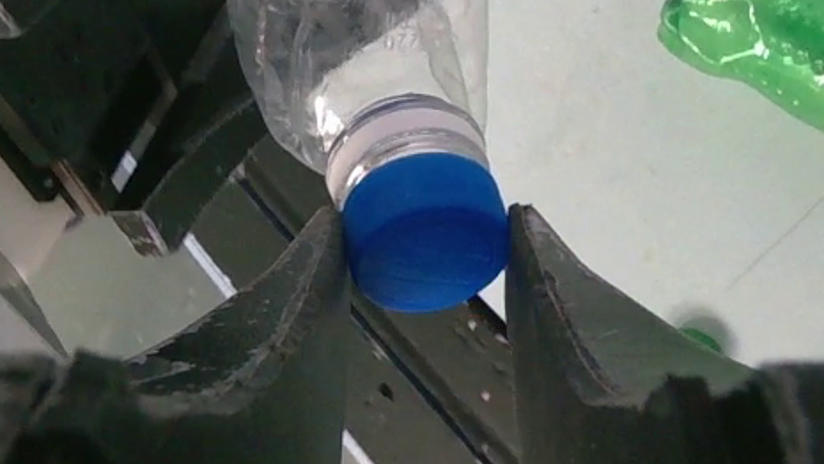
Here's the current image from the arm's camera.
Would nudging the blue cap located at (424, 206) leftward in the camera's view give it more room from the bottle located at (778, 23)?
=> Yes.
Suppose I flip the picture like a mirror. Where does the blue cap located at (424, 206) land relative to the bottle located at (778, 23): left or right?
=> Right.
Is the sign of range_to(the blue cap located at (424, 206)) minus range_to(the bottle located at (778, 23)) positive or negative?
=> Negative.
